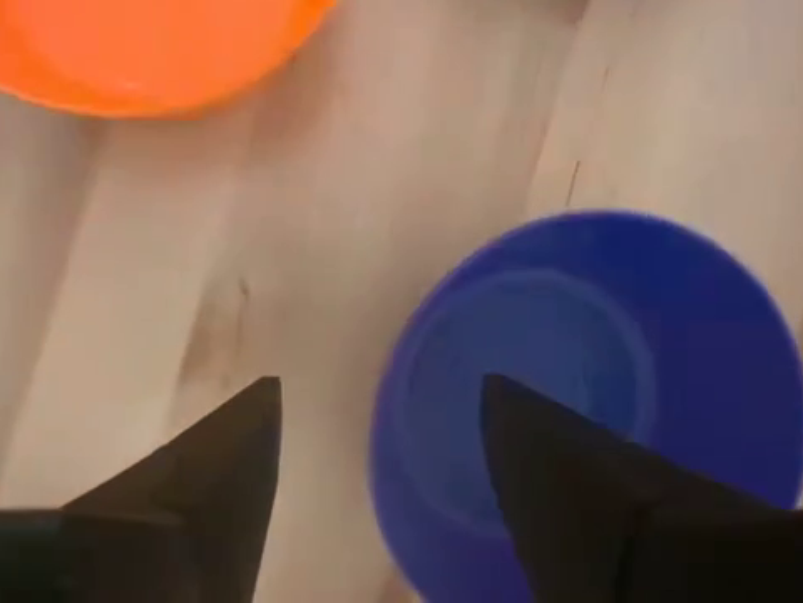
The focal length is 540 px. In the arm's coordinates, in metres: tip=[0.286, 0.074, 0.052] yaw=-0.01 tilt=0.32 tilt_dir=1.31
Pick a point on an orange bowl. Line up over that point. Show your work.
Orange bowl: pixel (114, 47)
Spot straight below the gripper: (353, 355)
Error right in the picture ≈ -0.070 m
Error up in the picture ≈ 0.090 m
Picture right, in the arm's axes = (cos(yaw), sin(yaw)) = (cos(-0.01), sin(-0.01)) = (1.000, -0.010)
Picture up, in the arm's axes = (-sin(yaw), cos(yaw)) = (0.010, 1.000)
Move = error right × picture right + error up × picture up = -0.070 × (1.000, -0.010) + 0.090 × (0.010, 1.000) = (-0.069, 0.091) m
Goal = tip + move = (0.286, 0.074) + (-0.069, 0.091) = (0.217, 0.165) m
Distance to move = √((-0.069)² + 0.091²) = 0.114 m
Lined up already (within 0.02 m)? 0.114 ≥ 0.02, so no
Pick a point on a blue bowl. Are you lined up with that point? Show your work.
Blue bowl: pixel (591, 394)
Spot straight below the gripper: (353, 355)
Error right in the picture ≈ 0.073 m
Error up in the picture ≈ -0.012 m
Picture right, in the arm's axes = (cos(yaw), sin(yaw)) = (cos(-0.01), sin(-0.01)) = (1.000, -0.010)
Picture up, in the arm's axes = (-sin(yaw), cos(yaw)) = (0.010, 1.000)
Move = error right × picture right + error up × picture up = 0.073 × (1.000, -0.010) + (-0.012) × (0.010, 1.000) = (0.073, -0.013) m
Goal = tip + move = (0.286, 0.074) + (0.073, -0.013) = (0.359, 0.061) m
Distance to move = √(0.073² + (-0.013)²) = 0.074 m
Lined up (within 0.02 m)? 0.074 ≥ 0.02, so no
